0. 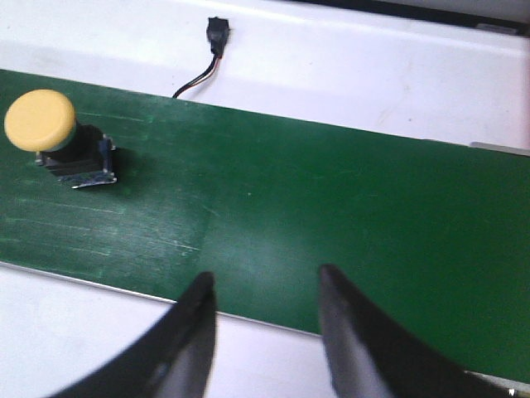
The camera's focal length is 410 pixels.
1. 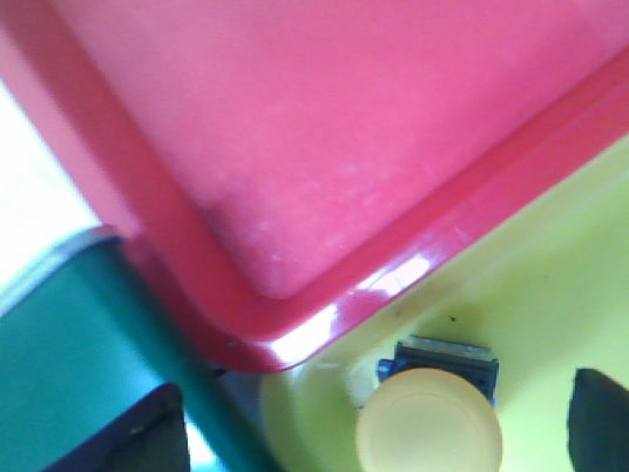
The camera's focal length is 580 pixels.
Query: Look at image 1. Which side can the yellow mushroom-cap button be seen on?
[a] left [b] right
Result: b
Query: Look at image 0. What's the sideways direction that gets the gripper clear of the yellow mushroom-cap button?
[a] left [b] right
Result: b
